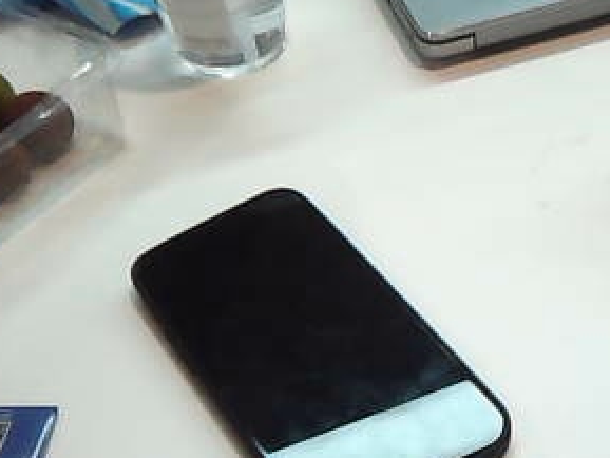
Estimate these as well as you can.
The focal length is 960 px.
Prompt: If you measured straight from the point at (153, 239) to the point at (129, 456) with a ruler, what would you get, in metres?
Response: 0.110 m.

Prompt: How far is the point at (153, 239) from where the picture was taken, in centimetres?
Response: 43.2 cm.

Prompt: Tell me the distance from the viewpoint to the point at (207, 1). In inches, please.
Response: 18.7 in.

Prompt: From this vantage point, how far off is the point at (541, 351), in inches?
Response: 14.0 in.

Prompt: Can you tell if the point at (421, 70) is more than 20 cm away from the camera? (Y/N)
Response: Y.

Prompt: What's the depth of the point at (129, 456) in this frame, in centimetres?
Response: 35.3 cm.

